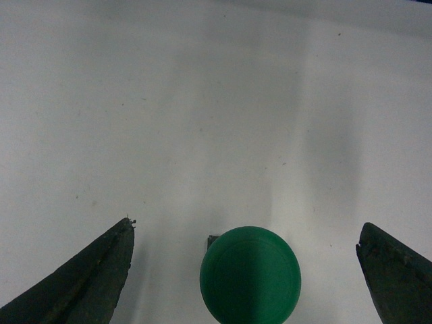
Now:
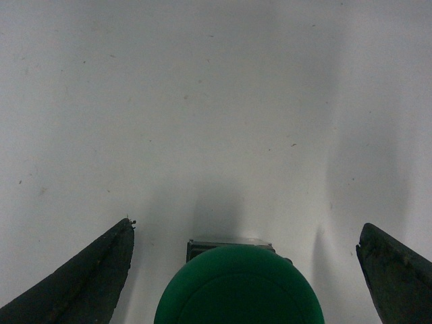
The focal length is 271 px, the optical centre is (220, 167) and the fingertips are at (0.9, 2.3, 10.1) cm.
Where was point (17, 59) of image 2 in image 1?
[72, 104]
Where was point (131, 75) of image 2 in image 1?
[159, 114]
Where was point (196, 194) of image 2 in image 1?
[211, 203]
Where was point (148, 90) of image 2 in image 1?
[172, 124]
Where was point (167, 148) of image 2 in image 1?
[188, 168]
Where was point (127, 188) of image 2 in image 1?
[159, 200]
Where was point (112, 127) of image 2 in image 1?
[145, 153]
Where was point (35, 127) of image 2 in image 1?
[87, 155]
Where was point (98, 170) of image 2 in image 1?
[136, 186]
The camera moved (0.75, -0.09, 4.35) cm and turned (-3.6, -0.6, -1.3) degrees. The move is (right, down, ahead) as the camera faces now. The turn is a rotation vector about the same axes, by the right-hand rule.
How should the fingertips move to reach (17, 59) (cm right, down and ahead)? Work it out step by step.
In image 1: (72, 104)
Lens distortion: small
With the camera's turn undone = (72, 104) rotated by (3.6, 0.6, 1.3) degrees = (75, 83)
Parallax in x = 75 − 17 = 58 px
Pixels from centre = 75 − 220 = -145 px
Depth = (focal length × move right − pixels from centre × move ahead) / parallax = (271 × 0.75 − (-145) × 4.35) / 58 = (203.25 − (-630.75)) / 58 = 834 / 58 = 14.4 cm
Right of the camera = (x − centre x) × depth / focal length = (17 − 220) × 14.4 / 271 = -10.8 cm
Down from the camera = (y − centre y) × depth / focal length = (59 − 167) × 14.4 / 271 = -5.7 cm
From the fingertips = (right, down, depth) − fingertips = (-10.8, -5.7, 14.4) − (0.9, 2.3, 10.1) = (-11.7, -8.0, 4.3) cm
Between the fingers? no
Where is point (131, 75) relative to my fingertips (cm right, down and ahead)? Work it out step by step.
In image 1: (159, 114)
Lens distortion: small
With the camera's turn undone = (159, 114) rotated by (3.6, 0.6, 1.3) degrees = (163, 95)
Parallax in x = 163 − 131 = 32 px
Pixels from centre = 163 − 220 = -57 px
Depth = (focal length × move right − pixels from centre × move ahead) / parallax = (271 × 0.75 − (-57) × 4.35) / 32 = (203.25 − (-247.95)) / 32 = 451.2 / 32 = 14.1 cm
Right of the camera = (x − centre x) × depth / focal length = (131 − 220) × 14.1 / 271 = -4.6 cm
Down from the camera = (y − centre y) × depth / focal length = (75 − 167) × 14.1 / 271 = -4.8 cm
From the fingertips = (right, down, depth) − fingertips = (-4.6, -4.8, 14.1) − (0.9, 2.3, 10.1) = (-5.5, -7.1, 4.0) cm
Between the fingers? no
